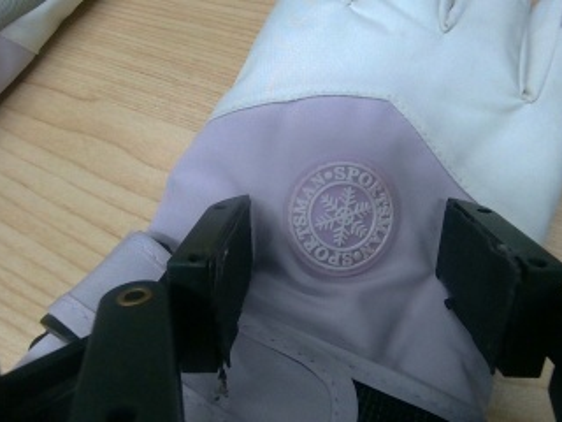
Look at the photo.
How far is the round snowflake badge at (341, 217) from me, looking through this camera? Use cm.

9.1cm

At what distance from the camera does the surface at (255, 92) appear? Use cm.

10.9cm

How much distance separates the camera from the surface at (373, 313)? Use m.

0.087m

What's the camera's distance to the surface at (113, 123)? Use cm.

15.7cm

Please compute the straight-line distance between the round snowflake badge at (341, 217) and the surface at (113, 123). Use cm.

11.1cm

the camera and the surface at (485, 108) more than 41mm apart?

Yes

